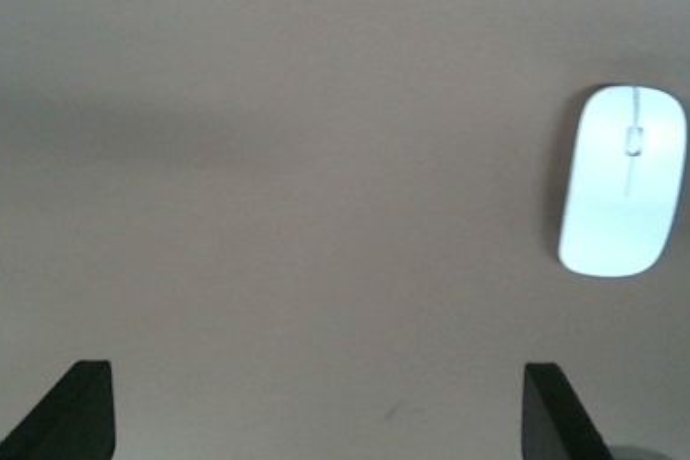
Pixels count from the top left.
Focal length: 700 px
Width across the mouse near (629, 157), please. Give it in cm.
5.9 centimeters
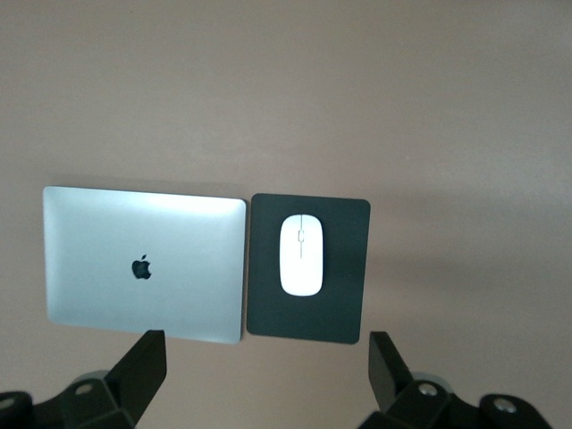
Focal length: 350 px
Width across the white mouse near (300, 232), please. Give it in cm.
5.9 centimeters
